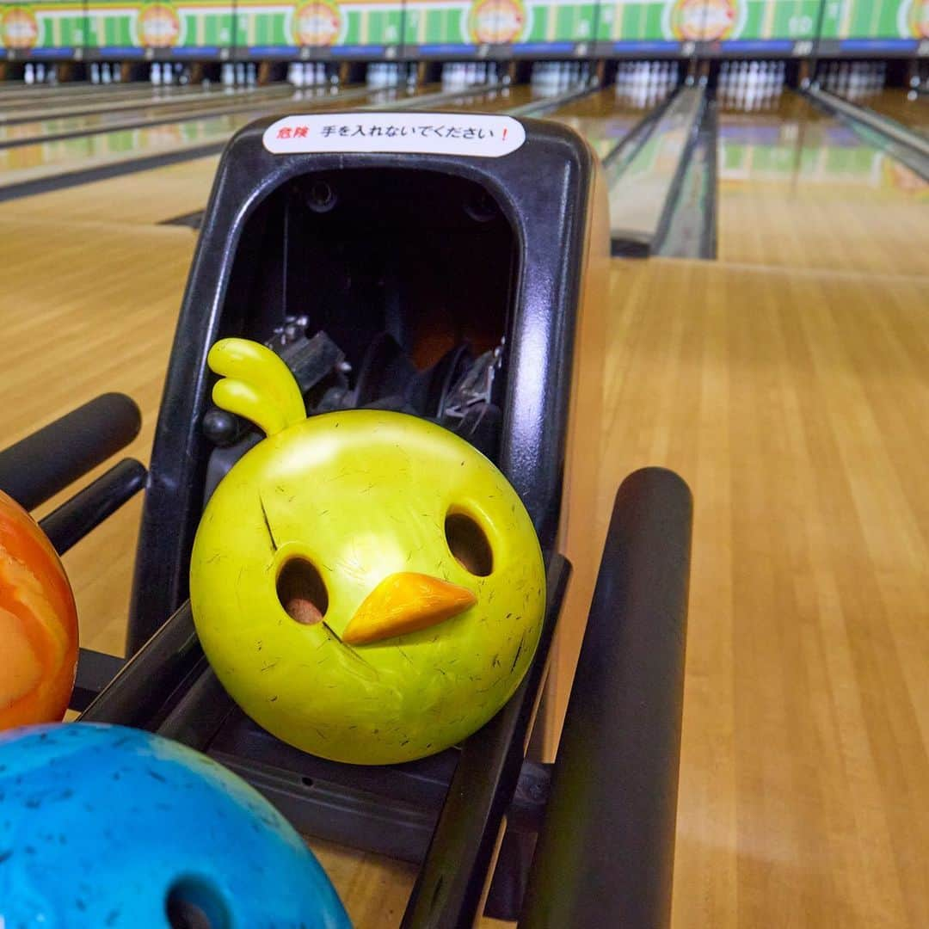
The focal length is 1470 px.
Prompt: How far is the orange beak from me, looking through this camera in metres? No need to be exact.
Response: 0.9 metres

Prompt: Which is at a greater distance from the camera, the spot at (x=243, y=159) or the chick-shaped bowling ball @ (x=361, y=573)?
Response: the spot at (x=243, y=159)

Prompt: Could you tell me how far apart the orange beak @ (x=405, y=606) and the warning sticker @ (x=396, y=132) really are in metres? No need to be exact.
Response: 0.5 metres

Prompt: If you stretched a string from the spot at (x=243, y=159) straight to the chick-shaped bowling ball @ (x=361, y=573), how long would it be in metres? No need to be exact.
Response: 0.5 metres

